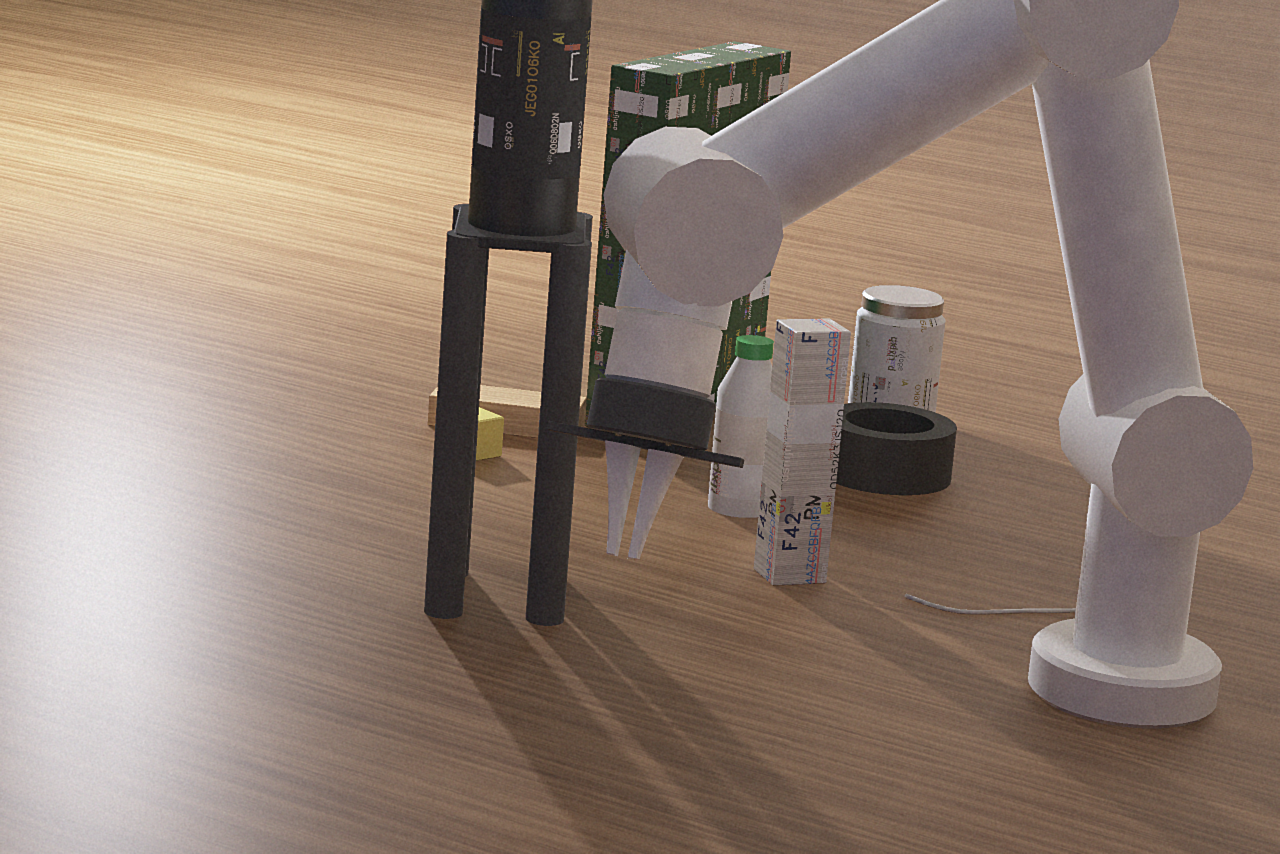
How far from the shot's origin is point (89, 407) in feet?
8.37

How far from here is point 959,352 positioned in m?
2.97

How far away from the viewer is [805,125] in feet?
6.31

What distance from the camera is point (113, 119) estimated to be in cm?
380.2

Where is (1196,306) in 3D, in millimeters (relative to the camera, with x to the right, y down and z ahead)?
(606, -131, 3251)

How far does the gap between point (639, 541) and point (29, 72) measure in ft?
7.69

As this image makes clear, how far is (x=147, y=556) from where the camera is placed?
7.196ft

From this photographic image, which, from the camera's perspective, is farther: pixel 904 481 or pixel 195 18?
pixel 195 18

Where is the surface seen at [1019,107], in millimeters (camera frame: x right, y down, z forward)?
(564, -475, 4434)

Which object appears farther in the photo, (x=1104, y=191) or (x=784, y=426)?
(x=784, y=426)

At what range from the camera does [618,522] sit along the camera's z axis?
1964mm

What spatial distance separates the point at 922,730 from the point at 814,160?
384 mm

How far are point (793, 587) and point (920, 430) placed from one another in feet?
1.18

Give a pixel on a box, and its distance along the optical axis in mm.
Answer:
[801,451], 2213 mm

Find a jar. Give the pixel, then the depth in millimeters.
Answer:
(898, 347), 2637 millimeters

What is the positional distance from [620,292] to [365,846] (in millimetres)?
432

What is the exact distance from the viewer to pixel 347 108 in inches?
157.58

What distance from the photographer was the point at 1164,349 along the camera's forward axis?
6.437 ft
